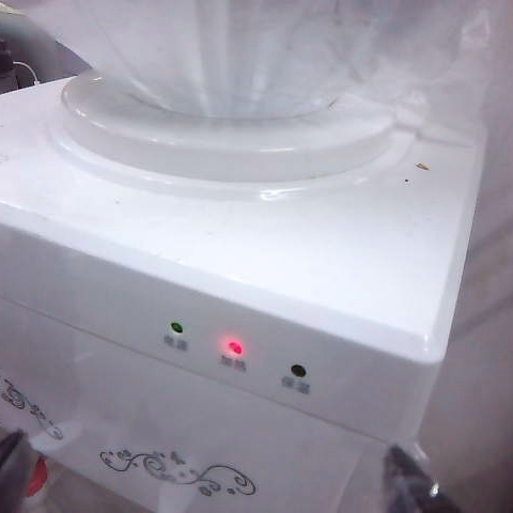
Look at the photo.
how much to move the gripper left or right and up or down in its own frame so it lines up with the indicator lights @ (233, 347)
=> Right: 0.2 cm; down: 3.7 cm.
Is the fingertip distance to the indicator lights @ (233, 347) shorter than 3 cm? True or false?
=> False.
